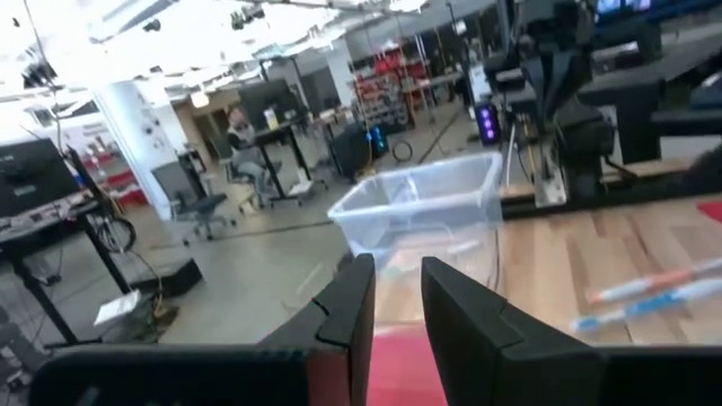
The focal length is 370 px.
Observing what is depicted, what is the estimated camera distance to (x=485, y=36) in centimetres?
501.9

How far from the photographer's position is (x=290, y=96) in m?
4.398

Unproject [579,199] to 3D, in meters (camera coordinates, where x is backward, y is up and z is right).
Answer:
(-0.626, 0.013, 0.371)

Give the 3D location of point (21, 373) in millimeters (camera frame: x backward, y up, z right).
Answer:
(-2239, -1034, -2111)

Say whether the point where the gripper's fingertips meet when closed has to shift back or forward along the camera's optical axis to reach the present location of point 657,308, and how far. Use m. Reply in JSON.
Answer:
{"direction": "forward", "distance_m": 0.278}

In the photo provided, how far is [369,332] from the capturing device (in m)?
0.090

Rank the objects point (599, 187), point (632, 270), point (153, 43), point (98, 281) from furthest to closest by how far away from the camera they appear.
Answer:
point (153, 43), point (98, 281), point (599, 187), point (632, 270)

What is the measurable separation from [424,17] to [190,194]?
3940mm

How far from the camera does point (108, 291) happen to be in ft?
11.045

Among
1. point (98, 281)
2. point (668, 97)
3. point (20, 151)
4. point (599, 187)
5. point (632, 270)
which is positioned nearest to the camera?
point (632, 270)

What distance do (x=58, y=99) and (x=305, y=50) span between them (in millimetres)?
3106

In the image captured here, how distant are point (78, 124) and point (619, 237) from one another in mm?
5612

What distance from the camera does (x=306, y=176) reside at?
4578 mm

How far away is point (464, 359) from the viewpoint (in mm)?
73

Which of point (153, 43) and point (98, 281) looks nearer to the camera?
point (98, 281)

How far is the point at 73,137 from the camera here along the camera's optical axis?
4.439 metres

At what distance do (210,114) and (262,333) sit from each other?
396.5 centimetres

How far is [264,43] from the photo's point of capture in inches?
202.57

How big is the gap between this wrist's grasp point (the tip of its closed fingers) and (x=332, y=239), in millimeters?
3108

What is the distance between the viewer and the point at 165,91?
4.964m

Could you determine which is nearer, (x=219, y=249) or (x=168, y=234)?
(x=219, y=249)

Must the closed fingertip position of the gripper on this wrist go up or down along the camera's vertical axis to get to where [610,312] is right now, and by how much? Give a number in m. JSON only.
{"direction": "down", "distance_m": 0.099}

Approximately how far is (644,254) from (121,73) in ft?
18.660

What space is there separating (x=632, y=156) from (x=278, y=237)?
3.257m

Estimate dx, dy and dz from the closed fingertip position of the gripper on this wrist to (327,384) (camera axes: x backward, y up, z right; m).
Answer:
(0.065, -0.003, -0.015)

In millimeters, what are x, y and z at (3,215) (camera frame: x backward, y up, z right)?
(-2259, -60, -2247)

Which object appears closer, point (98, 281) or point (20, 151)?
point (20, 151)
